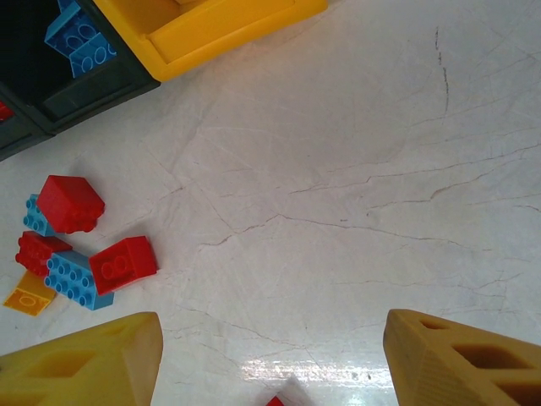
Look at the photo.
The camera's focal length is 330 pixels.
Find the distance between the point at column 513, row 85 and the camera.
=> 0.161m
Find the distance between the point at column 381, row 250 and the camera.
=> 0.189m
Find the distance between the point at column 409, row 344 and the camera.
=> 0.079m
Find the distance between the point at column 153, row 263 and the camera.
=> 0.259m
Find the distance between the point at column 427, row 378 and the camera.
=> 0.071m
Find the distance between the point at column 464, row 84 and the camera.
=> 0.170m
